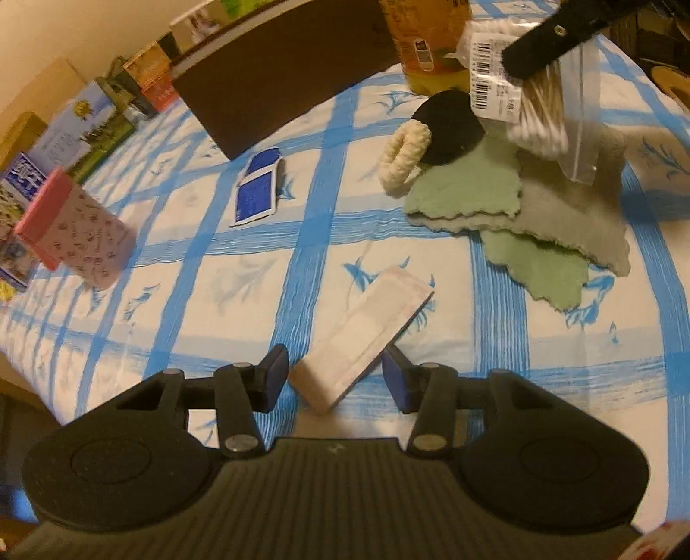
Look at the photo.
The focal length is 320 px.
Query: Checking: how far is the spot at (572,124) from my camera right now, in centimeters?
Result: 11.5 centimeters
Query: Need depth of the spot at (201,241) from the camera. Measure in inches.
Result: 10.7 inches
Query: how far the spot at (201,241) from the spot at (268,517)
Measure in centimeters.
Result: 26.6 centimeters
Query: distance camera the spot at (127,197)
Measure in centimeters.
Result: 41.2 centimeters
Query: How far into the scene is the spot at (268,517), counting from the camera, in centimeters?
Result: 4.0 centimeters
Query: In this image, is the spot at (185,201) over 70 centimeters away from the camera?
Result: No
